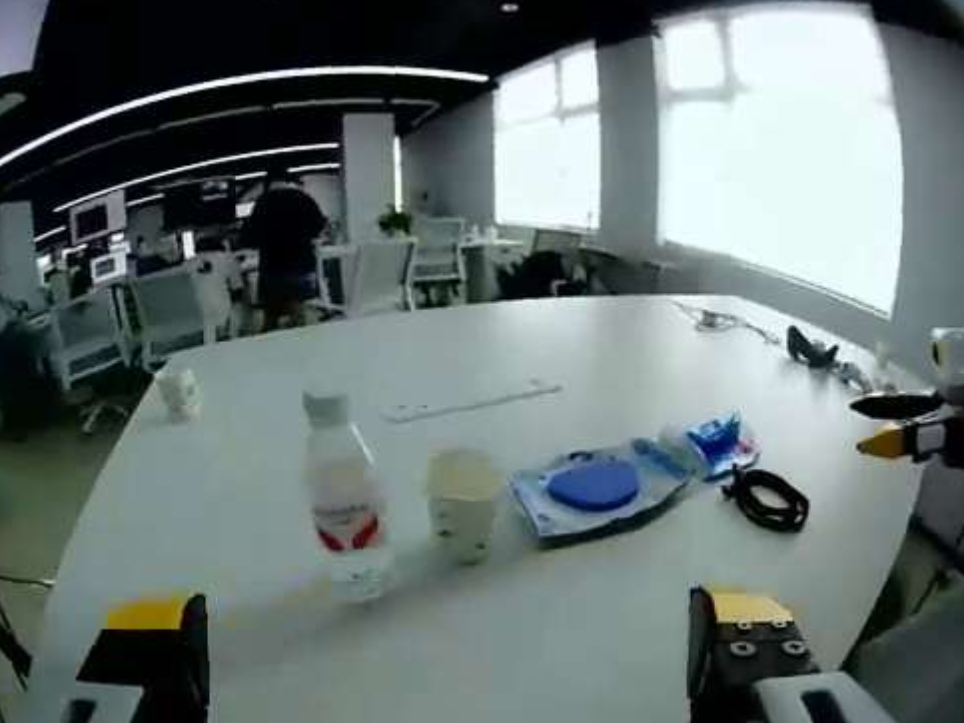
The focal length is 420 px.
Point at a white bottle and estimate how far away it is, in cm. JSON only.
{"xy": [348, 504], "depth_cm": 26.8}
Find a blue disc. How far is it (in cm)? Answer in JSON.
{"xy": [601, 486], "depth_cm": 42.1}
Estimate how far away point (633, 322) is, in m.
1.06
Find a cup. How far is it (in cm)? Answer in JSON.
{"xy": [464, 480], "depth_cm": 34.3}
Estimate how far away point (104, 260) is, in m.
2.34
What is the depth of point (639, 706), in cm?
21.6
